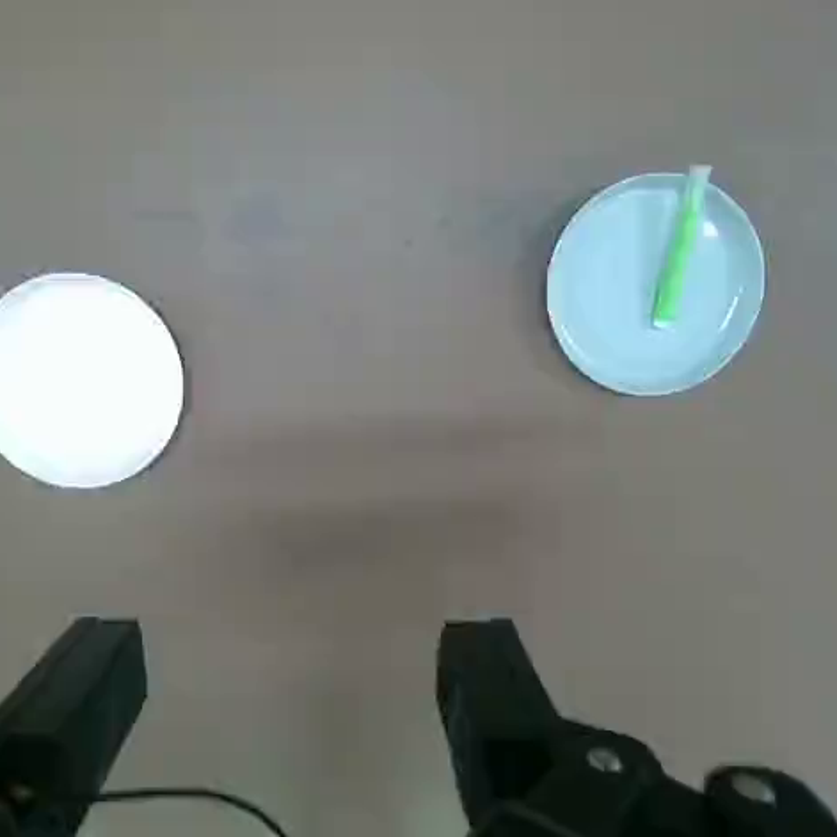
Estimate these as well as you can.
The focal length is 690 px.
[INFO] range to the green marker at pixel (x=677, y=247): 57.2 centimetres
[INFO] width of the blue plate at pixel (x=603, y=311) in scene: 18.6 centimetres
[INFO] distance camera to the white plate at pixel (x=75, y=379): 59.3 centimetres
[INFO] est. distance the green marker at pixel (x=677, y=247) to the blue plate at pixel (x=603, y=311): 7.8 centimetres
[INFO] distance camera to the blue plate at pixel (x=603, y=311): 58.9 centimetres
